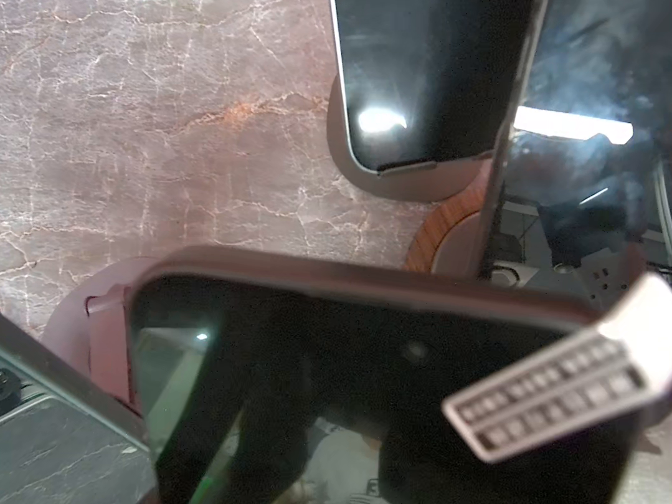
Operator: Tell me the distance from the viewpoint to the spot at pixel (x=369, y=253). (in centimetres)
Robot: ~20.4 centimetres.
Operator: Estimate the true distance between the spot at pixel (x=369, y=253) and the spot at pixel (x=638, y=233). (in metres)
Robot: ~0.114 metres.
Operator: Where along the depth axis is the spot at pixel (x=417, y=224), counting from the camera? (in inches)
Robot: ~8.1 inches.
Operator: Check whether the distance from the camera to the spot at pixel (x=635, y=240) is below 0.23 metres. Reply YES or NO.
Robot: YES.
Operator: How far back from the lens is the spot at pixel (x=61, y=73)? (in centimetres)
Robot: ~22.4 centimetres.
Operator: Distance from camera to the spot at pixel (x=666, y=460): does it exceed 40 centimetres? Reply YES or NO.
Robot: NO.
